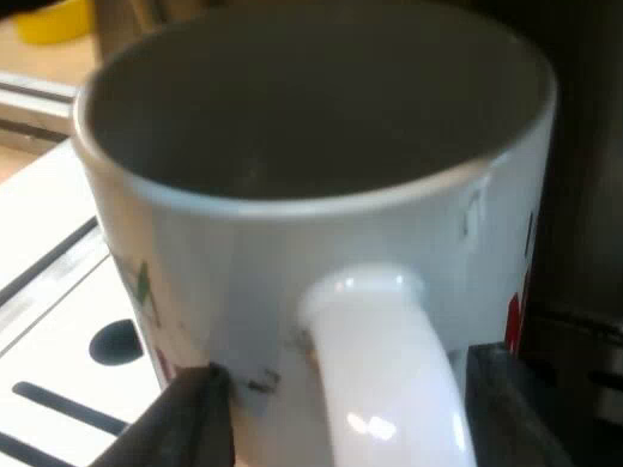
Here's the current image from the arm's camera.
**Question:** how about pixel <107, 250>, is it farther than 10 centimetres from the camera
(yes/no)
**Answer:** yes

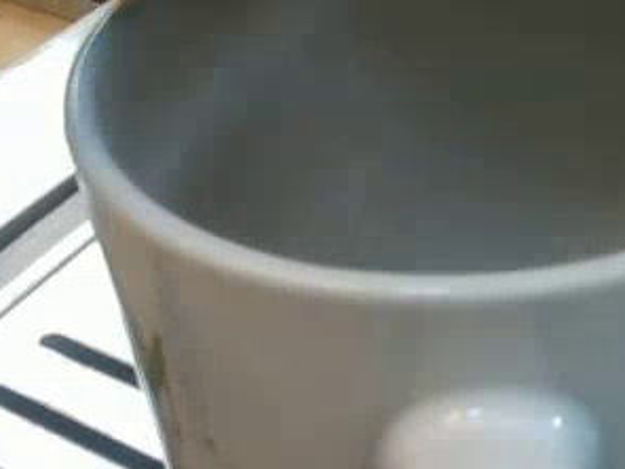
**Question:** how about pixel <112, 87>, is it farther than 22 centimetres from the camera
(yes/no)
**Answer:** no

